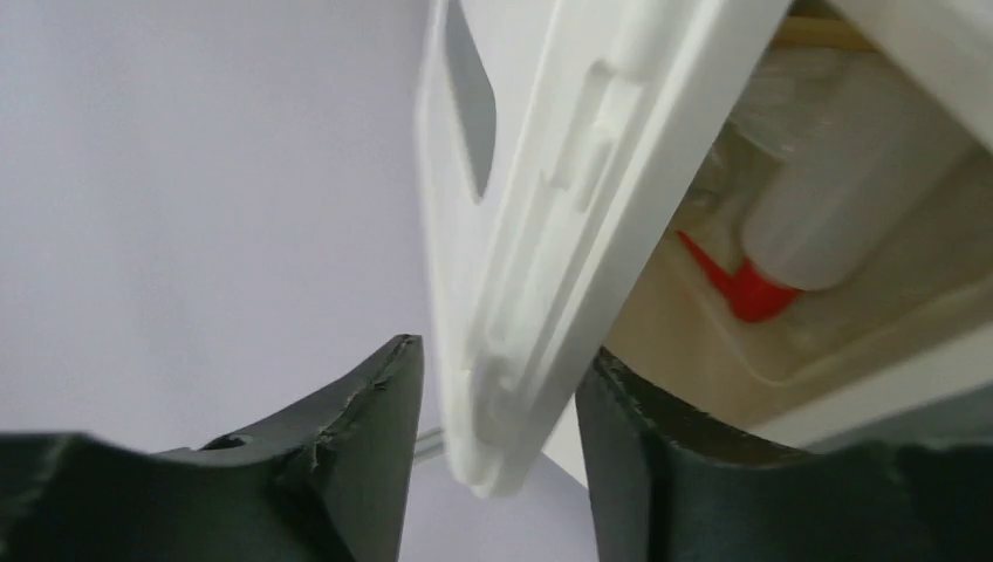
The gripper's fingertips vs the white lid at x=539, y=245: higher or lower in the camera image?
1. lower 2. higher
1
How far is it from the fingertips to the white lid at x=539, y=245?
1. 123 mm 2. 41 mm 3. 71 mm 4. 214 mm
2
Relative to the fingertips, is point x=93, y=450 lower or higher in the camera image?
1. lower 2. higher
1
